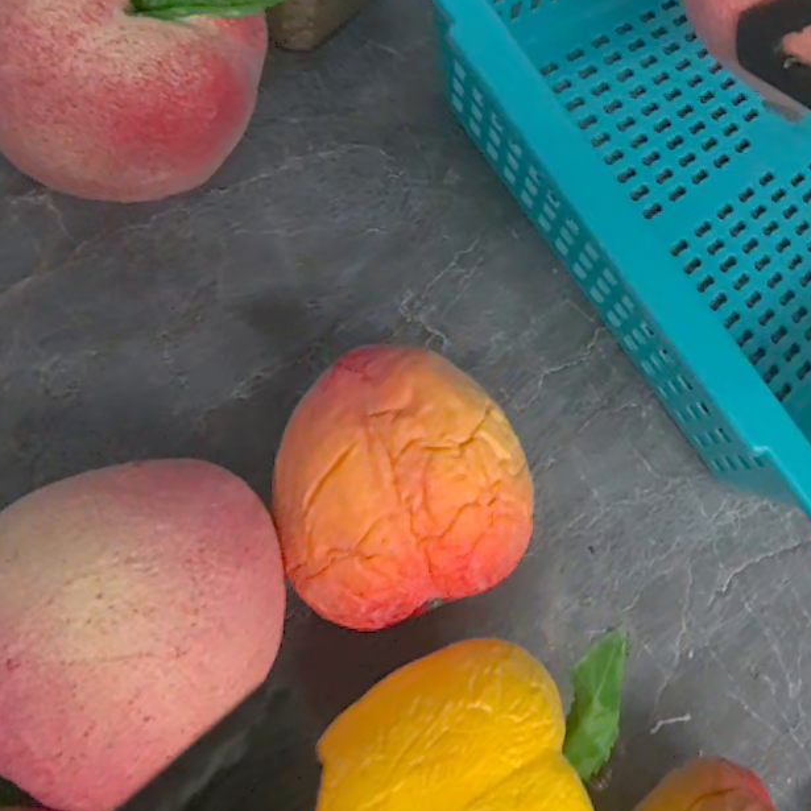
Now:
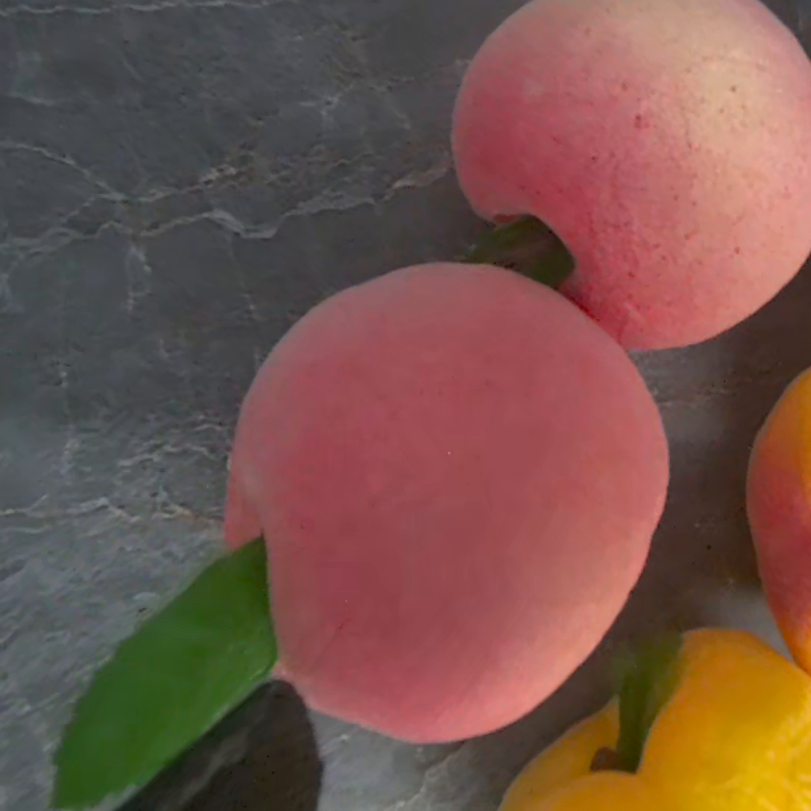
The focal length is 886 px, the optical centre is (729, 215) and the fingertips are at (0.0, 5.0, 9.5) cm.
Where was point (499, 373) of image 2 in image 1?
out of view
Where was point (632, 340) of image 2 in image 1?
out of view
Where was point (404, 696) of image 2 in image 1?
out of view
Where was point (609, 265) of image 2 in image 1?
[29, 783]
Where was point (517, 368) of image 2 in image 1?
out of view
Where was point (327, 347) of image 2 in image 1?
out of view
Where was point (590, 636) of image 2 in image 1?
out of view
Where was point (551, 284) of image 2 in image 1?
[4, 804]
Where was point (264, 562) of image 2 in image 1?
out of view
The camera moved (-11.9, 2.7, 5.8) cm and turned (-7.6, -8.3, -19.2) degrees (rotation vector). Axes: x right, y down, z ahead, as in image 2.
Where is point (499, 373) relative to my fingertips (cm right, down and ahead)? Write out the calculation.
Match in image 1: out of view, so can't triangulate
Estimated depth ≈ 13.5 cm
Right of the camera = (x - centre x) · depth / focal length = (499 - 729) · 13.5 / 886 = -3.5 cm
Down from the camera = (y - centre y) · depth / focal length = (373 - 215) · 13.5 / 886 = 2.4 cm
Offset = (right, down, depth) - fingertips = (-3.5, 2.4, 13.5) - (0.0, 5.0, 9.5) = (-3.5, -2.6, 4.0) cm
Between the fingers? no
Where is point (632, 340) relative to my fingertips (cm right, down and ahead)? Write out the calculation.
Match in image 1: out of view, so can't triangulate
Estimated depth ≈ 17.2 cm
Right of the camera = (x - centre x) · depth / focal length = (632 - 729) · 17.2 / 886 = -1.9 cm
Down from the camera = (y - centre y) · depth / focal length = (340 - 215) · 17.2 / 886 = 2.4 cm
Offset = (right, down, depth) - fingertips = (-1.9, 2.4, 17.2) - (0.0, 5.0, 9.5) = (-1.9, -2.6, 7.7) cm
Between the fingers? no
